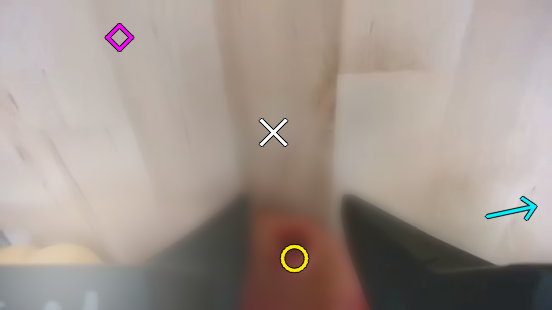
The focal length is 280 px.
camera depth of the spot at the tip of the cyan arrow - 5.5 inches
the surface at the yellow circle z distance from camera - 5.5 inches
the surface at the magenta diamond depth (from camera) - 4.3 inches
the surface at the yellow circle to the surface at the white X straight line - 2.5 inches
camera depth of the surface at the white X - 4.9 inches
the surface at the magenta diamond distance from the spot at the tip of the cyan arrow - 8.1 inches
